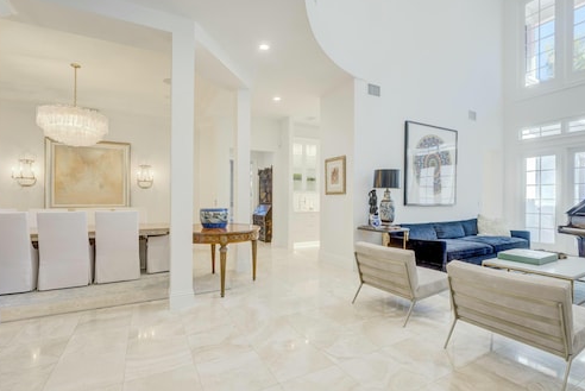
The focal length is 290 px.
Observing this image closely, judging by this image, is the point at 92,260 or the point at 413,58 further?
the point at 413,58

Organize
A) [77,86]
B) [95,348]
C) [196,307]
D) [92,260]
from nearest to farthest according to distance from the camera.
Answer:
[95,348], [196,307], [92,260], [77,86]

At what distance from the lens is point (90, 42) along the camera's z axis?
12.5 feet

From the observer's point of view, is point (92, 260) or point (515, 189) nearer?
point (92, 260)

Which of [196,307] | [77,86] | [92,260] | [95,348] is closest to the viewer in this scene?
[95,348]

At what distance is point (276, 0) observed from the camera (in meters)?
2.95

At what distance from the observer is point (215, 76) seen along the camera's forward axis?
13.5 feet

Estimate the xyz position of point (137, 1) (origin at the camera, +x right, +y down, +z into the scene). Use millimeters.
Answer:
(-1463, -1804, 2893)

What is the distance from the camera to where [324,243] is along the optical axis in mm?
5287

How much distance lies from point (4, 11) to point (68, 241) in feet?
7.46

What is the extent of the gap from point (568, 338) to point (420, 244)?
292cm

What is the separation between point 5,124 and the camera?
18.4 ft

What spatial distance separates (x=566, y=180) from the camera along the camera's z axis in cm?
616

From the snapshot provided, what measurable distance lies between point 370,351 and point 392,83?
464cm

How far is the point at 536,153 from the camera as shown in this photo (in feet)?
21.8

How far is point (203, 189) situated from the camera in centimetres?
695

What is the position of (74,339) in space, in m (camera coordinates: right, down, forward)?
(-1.78, 1.18, 2.28)

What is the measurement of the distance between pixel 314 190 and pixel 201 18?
15.6 feet

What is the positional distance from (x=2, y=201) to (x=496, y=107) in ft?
35.0

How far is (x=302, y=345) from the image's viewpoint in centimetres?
223

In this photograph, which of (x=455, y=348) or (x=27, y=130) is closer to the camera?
(x=455, y=348)

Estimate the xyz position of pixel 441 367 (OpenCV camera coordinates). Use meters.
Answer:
(1.02, 1.18, 1.94)

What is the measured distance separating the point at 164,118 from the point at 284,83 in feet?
11.4
